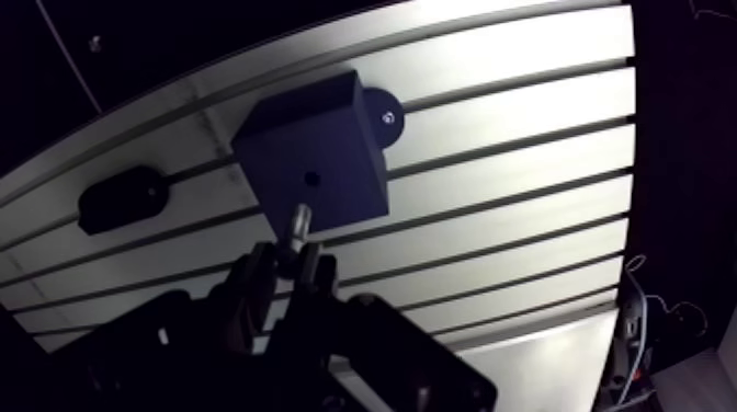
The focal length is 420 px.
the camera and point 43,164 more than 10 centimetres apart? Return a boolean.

True

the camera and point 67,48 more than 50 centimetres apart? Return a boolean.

True

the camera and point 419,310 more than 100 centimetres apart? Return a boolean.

False

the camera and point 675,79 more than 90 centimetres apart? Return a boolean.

True

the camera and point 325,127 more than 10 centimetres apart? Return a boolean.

True

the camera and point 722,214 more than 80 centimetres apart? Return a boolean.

True

